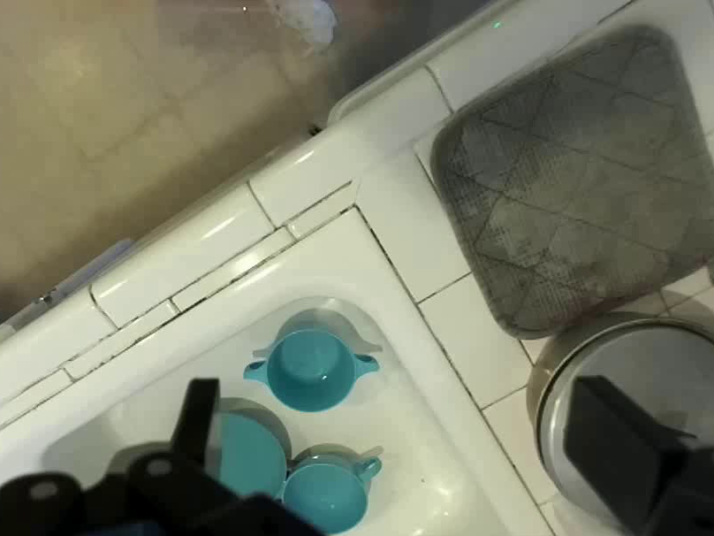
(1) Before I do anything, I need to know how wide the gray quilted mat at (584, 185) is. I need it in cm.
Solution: The gray quilted mat at (584, 185): about 19.3 cm.
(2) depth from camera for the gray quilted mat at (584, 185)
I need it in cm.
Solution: It's roughly 48.9 cm from the lens.
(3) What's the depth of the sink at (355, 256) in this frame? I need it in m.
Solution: It's about 0.520 m away.
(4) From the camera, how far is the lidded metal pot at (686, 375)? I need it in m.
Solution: Depth: 0.473 m.
